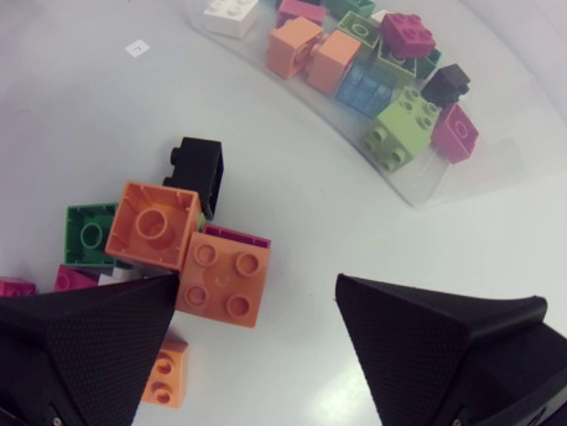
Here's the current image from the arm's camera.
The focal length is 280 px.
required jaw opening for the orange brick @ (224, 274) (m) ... 0.031
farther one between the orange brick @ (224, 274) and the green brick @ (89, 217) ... green brick
